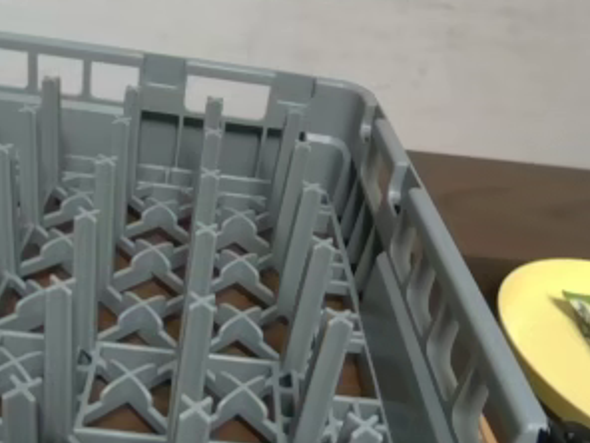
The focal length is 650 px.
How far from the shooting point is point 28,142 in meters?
0.38

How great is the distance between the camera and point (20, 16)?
533 millimetres

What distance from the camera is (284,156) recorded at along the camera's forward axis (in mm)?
454

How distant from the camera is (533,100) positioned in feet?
2.15

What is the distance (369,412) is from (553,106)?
0.45 meters

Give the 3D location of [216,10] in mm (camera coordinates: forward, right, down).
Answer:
(560, -69, -182)

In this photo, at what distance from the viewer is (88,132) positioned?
1.534 ft

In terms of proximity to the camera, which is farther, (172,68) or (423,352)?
(172,68)

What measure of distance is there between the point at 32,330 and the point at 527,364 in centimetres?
26.6

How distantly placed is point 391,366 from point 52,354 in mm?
160

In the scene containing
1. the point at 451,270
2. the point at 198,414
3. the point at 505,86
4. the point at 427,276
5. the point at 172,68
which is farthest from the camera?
the point at 505,86

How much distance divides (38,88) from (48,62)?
0.02 metres

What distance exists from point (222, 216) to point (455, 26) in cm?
29.5

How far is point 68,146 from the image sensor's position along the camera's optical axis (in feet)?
1.54

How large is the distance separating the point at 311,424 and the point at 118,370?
0.09 meters

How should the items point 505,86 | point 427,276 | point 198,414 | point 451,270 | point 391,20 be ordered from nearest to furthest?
point 198,414 < point 451,270 < point 427,276 < point 391,20 < point 505,86

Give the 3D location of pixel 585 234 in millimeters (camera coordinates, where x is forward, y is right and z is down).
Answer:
(571, 240, 11)

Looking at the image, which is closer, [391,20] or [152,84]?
[152,84]

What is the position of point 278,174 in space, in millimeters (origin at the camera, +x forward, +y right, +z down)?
(463, -13, -33)

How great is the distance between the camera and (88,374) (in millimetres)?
298

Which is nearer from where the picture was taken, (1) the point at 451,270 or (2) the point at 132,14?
(1) the point at 451,270

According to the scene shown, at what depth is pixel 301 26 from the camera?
0.58m

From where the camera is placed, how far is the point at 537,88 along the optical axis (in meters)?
0.65
